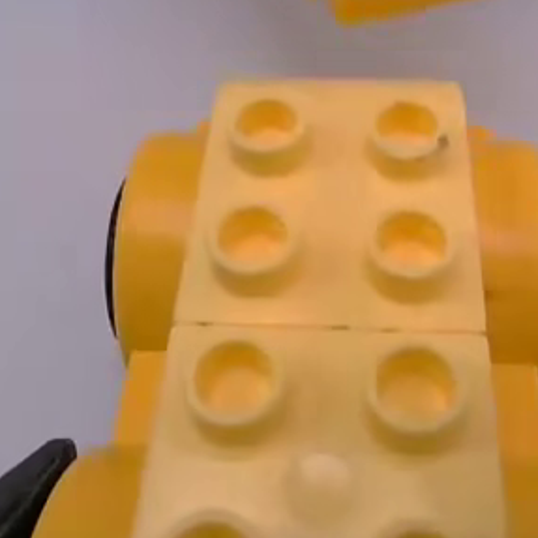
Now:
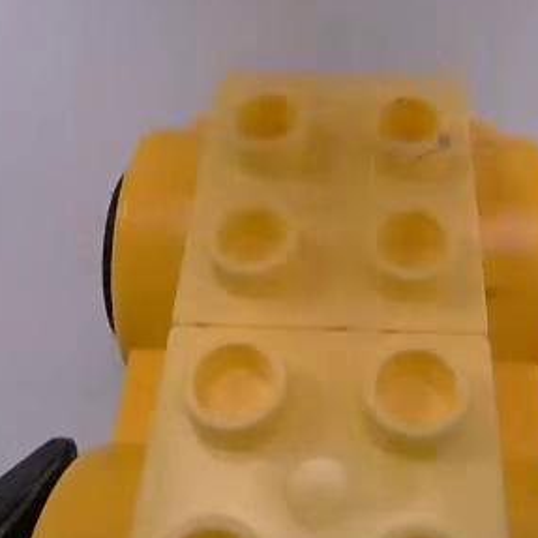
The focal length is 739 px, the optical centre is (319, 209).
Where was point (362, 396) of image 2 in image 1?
moved
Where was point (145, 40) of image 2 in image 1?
out of view
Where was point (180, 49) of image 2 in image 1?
out of view
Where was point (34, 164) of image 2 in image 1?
out of view
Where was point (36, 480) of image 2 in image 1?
on the gripper
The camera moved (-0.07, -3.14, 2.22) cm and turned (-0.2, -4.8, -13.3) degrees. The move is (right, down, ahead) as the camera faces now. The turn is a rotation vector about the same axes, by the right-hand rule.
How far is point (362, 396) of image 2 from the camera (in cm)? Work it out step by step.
Match in image 1: it moved, so can't triangulate
Estimated depth ≈ 6.8 cm
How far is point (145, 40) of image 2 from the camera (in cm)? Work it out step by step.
Match in image 1: out of view, so can't triangulate
Estimated depth ≈ 16.0 cm
